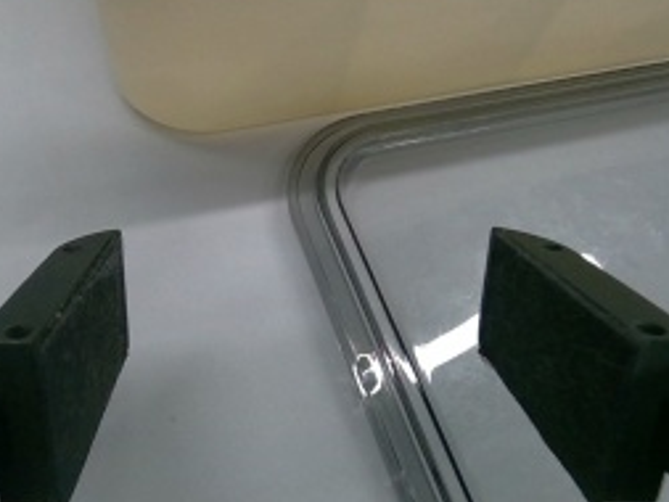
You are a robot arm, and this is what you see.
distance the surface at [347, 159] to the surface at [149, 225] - 6cm
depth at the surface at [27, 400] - 6cm
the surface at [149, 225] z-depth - 14cm
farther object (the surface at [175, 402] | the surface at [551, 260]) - the surface at [175, 402]
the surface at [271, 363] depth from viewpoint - 13cm
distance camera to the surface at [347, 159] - 16cm
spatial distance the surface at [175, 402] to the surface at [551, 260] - 8cm
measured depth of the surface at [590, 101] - 19cm
